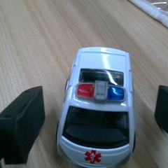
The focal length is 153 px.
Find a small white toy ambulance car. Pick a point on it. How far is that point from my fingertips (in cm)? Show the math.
Where the fingertips would meet: at (98, 92), depth ~ 11.2 cm
Small white toy ambulance car: at (97, 105), depth ~ 6.9 cm
Forward = object depth - fingertip depth = 6.9 - 11.2 = -4.3 cm
Right of the fingertips ~ -0.4 cm
Down from the fingertips ~ 0.3 cm
Distance = sqrt(forward**2 + right**2 + down**2) = sqrt((-4.3)**2 + (-0.4)**2 + 0.3**2) = 4.3 cm
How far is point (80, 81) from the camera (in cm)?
7.6
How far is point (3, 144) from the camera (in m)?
0.060
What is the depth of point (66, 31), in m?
0.146
